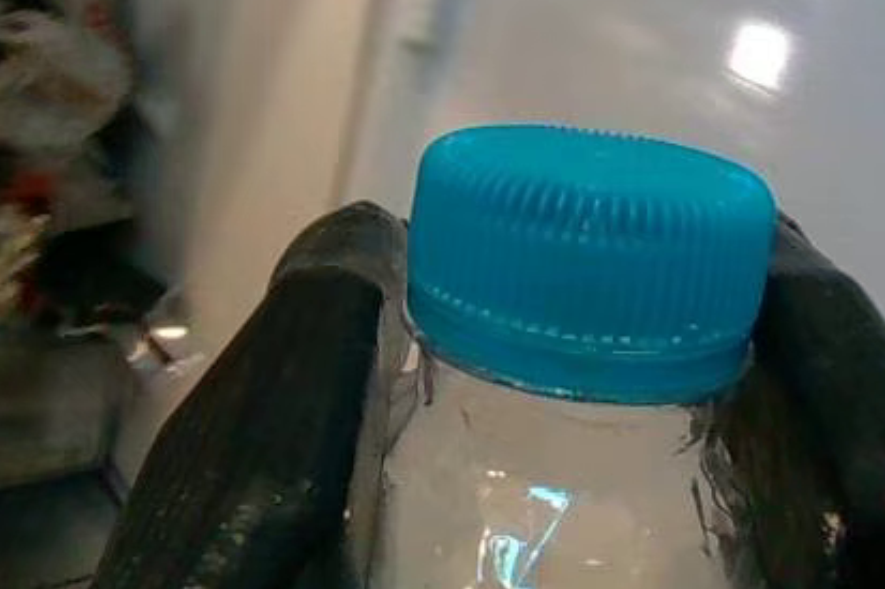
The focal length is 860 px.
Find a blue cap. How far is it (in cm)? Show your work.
Location: (588, 249)
Edge pixels: (408, 241), (763, 289)
Size in pixels = sqrt((763 - 408)^2 + (289 - 241)^2) = 358 px
Actual size ≈ 2.9 cm
Depth = focal length * actual size / size in pixels = 860 * 2.9 / 358 = 7.0 cm
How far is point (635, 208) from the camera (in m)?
0.064
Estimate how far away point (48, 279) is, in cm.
45.6
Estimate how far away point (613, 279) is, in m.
0.064
